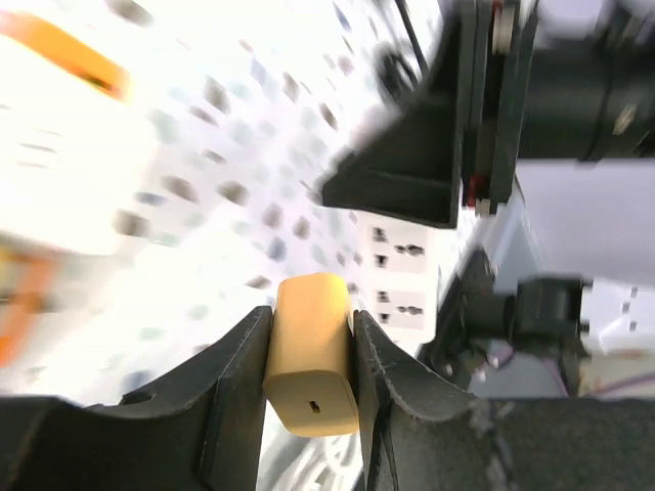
**Compute the norm of the vector from pixel 217,119 to the yellow plug at 312,353.**
21.8cm

**What is the distance between pixel 608,18 and pixel 363,369, measured point to point?**
18.1cm

**Can you estimate how far pixel 251,425 is from pixel 122,237?**
17.2cm

**Looking at this photo, what's the depth of pixel 608,18?**
16.7cm

**How far does the camera sit from the yellow plug at 312,353?**
11.6cm

**Does the gap between the lens and pixel 363,369 exceed 17cm? True or false?**
false

